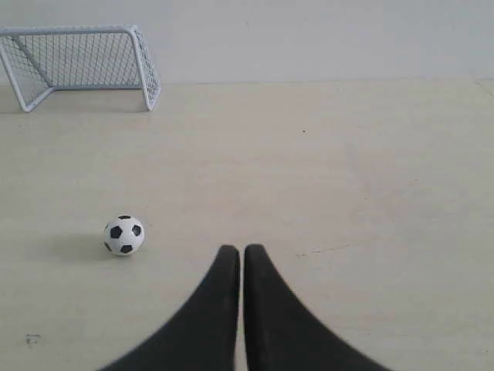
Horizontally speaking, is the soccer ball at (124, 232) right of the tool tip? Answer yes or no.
no
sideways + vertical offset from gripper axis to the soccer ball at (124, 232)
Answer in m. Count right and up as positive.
[-0.104, -0.098]
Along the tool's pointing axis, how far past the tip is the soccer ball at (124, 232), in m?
0.196
